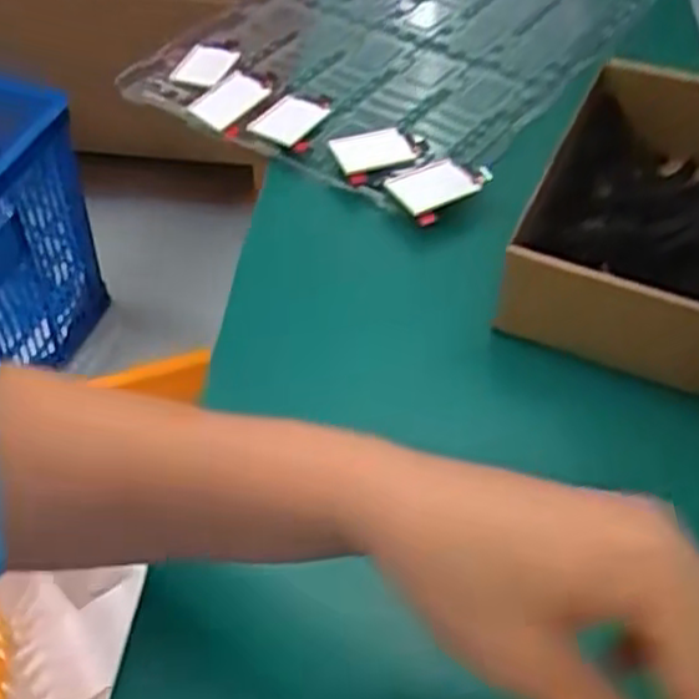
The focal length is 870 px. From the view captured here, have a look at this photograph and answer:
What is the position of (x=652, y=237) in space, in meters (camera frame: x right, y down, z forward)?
(0.154, -0.057, 0.454)

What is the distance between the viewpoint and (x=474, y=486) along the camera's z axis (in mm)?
259

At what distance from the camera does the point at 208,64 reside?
0.593 meters

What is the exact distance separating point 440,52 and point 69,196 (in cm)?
72.6

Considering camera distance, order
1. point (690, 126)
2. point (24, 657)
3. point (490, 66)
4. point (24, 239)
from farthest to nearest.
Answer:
point (24, 239)
point (24, 657)
point (490, 66)
point (690, 126)

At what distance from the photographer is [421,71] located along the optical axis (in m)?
0.605

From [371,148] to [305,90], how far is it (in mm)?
75

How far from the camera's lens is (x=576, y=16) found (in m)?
0.614

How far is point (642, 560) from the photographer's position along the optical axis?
22.5 cm

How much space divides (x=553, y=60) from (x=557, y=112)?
1.99 inches

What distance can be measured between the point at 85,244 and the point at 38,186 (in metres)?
0.126

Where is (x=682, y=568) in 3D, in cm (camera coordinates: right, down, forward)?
(8.4, 5.6, 22.2)

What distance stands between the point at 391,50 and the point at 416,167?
0.118 metres

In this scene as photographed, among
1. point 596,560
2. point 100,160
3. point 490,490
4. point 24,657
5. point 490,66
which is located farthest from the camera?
point 100,160

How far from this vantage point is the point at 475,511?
0.255 meters

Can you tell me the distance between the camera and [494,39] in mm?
608

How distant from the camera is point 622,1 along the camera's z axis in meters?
0.624

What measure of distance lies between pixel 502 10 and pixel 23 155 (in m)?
0.803

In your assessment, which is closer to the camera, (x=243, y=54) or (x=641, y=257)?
(x=641, y=257)

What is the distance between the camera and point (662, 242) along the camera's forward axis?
454mm

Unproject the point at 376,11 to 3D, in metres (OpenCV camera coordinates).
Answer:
(0.020, -0.250, 0.655)

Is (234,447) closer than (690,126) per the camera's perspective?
Yes

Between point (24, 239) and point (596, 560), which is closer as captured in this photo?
point (596, 560)
